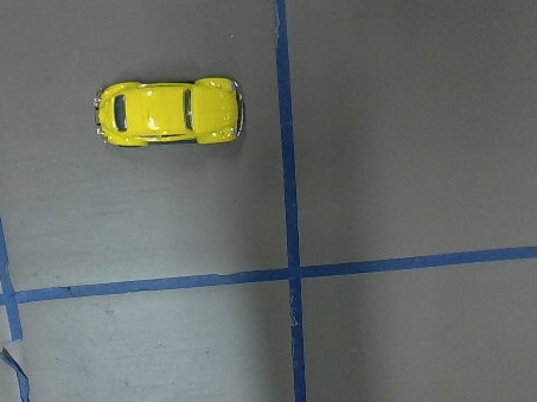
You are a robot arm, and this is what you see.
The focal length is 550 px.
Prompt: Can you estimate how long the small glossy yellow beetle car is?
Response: 112 millimeters or so.

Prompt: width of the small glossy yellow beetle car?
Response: The small glossy yellow beetle car: about 41 millimeters.

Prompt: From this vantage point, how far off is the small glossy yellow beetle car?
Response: About 407 millimeters.

